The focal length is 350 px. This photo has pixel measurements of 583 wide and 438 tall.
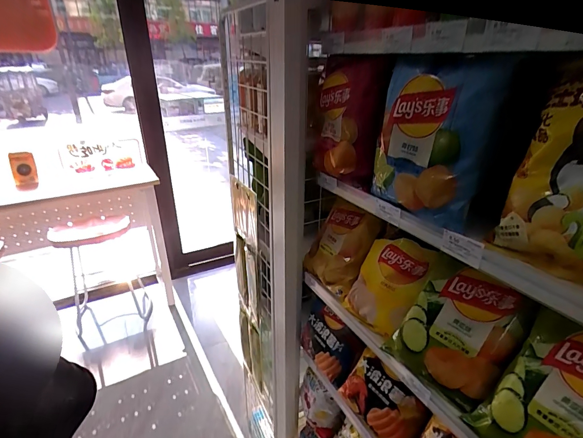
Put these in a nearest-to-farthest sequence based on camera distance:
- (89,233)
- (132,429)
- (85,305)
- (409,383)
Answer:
(409,383)
(132,429)
(89,233)
(85,305)

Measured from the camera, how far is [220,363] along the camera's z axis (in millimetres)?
1893

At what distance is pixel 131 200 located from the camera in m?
2.196

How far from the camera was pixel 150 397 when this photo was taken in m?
1.754

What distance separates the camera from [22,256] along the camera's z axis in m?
2.091

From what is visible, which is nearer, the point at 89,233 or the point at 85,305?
the point at 89,233

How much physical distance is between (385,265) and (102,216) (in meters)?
2.062

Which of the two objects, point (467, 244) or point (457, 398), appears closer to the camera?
point (467, 244)

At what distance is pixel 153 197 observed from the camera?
2.119m

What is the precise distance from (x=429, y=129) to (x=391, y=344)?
31.6cm

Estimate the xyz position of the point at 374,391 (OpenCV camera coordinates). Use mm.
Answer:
(153, 317, 638)

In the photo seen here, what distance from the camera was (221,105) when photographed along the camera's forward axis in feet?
7.535

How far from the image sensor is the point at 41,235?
208.3 cm

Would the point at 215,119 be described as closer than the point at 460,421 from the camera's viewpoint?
No

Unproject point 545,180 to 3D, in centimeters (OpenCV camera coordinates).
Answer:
(24.7, -3.7, 33.6)

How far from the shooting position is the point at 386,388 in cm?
61.8

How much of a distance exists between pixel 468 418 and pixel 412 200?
0.919 ft

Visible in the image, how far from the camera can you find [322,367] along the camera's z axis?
0.748m

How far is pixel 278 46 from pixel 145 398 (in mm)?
1863

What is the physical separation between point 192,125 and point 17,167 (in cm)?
100.9

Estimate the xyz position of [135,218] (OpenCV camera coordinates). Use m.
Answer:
(-1.037, -0.002, 2.301)

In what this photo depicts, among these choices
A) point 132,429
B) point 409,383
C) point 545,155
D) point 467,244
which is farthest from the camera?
point 132,429

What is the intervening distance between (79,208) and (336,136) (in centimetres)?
206.5
